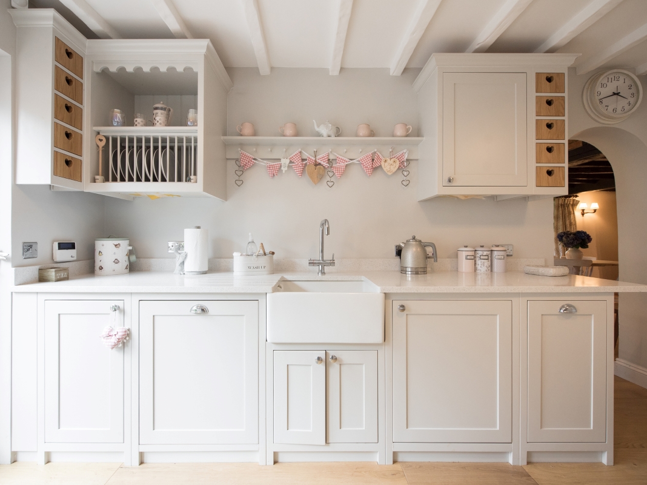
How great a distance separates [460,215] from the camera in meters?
2.53

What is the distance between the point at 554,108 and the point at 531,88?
18 centimetres

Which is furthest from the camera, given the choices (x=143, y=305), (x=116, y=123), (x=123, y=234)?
(x=123, y=234)

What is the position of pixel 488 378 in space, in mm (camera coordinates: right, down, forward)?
(813, 671, 1807)

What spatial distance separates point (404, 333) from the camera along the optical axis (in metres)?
1.78

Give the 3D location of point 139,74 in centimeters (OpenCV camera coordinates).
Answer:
(-112, -102, 213)

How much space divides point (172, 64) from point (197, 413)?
187 centimetres

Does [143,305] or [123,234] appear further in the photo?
[123,234]

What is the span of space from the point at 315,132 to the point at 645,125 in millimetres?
2356

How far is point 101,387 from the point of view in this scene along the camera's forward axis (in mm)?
1705

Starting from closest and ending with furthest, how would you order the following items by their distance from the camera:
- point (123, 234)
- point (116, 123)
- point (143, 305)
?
1. point (143, 305)
2. point (116, 123)
3. point (123, 234)

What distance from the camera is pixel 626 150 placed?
9.16 feet

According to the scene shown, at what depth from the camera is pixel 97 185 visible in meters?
1.96

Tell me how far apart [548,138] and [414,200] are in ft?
2.74

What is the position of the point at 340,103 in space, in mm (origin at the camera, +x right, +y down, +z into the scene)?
(117, -969, 2499)

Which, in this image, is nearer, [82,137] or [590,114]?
[82,137]

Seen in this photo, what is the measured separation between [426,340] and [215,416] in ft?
3.61

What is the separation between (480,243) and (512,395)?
105 cm

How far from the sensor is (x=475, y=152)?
2147mm

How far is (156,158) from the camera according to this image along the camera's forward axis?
7.37ft

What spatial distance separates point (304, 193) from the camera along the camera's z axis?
2.48 metres

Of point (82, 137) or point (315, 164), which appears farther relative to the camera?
point (315, 164)

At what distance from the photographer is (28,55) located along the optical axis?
1.71 metres
